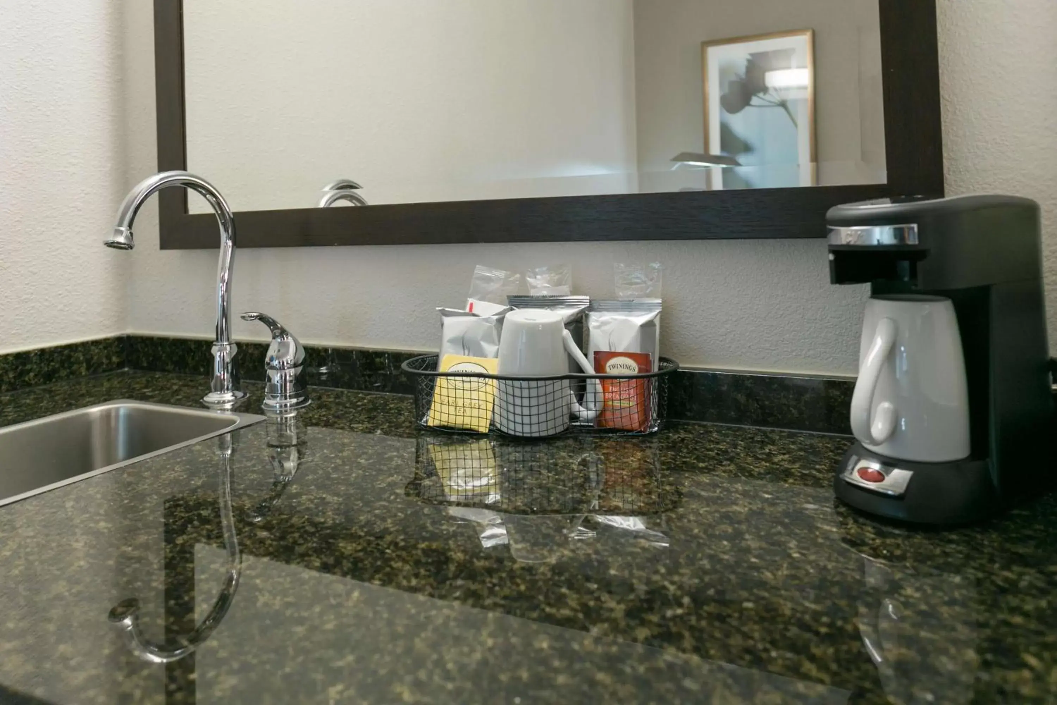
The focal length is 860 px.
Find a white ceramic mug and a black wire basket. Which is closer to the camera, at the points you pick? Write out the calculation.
White ceramic mug: at (912, 380), depth: about 58.5 cm
Black wire basket: at (539, 402), depth: about 76.3 cm
Depths: 58.5 < 76.3
Answer: white ceramic mug
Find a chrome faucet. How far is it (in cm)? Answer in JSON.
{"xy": [225, 220], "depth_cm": 93.8}
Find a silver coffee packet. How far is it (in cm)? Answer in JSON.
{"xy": [470, 333], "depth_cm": 83.1}
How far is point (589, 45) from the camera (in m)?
0.86
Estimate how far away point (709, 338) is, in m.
0.83
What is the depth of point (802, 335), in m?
0.79
